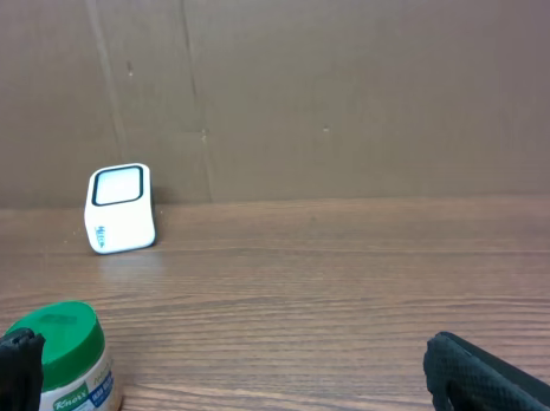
How far does the hand need to go straight ahead to be even with the jar?
A) 11 centimetres
B) 5 centimetres
Answer: A
left/right + up/down from the gripper's centerline to the jar
A) 11 centimetres right, 15 centimetres up
B) 11 centimetres left, 15 centimetres down
C) 11 centimetres right, 15 centimetres down
D) 11 centimetres left, 15 centimetres up
Answer: B
